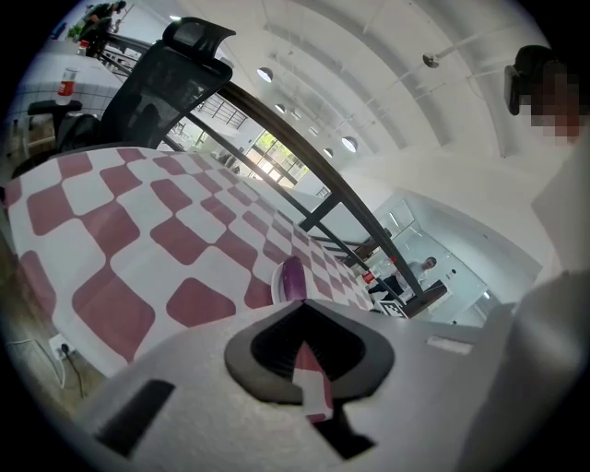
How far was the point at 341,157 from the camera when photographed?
5251 mm

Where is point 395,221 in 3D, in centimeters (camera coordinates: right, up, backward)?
(284.4, 38.5, -357.2)

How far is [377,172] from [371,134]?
52.07 inches

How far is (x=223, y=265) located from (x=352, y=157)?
6.290 meters

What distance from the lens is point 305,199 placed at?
2.077 metres

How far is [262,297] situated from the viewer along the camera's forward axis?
0.238 m

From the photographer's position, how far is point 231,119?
4.271 metres

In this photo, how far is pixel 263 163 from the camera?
16.683 feet

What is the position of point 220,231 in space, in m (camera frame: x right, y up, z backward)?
(-0.161, 0.006, -0.269)

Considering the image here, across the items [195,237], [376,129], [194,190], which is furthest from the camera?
[376,129]

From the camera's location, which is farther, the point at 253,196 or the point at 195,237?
the point at 253,196

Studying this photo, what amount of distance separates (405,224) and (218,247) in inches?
186.68

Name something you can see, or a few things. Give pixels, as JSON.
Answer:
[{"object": "black chair", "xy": [168, 82]}, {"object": "purple eggplant", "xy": [293, 279]}, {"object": "checked tablecloth", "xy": [139, 242]}]

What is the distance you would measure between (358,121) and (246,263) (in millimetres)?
5223

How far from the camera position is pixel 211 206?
29.7 cm

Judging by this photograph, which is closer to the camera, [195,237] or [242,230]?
[195,237]

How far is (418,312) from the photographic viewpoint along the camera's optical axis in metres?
1.175

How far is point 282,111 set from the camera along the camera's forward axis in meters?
4.525
